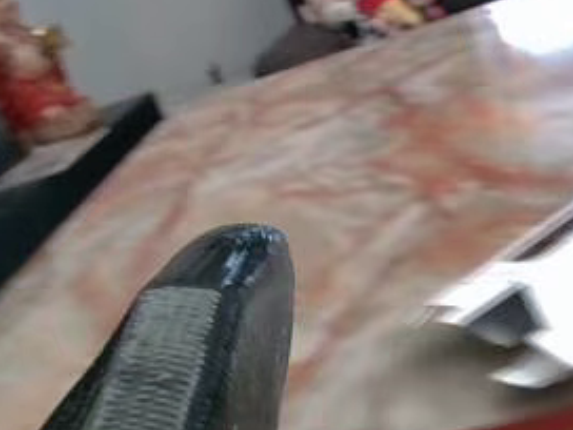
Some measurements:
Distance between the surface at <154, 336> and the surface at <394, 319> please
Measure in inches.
15.3 in

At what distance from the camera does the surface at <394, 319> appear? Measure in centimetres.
45.1 cm

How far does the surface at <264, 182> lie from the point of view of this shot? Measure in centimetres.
75.4 cm

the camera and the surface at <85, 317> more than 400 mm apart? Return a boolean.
true

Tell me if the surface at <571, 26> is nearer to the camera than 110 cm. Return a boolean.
true

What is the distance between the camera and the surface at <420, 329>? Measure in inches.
17.0 in

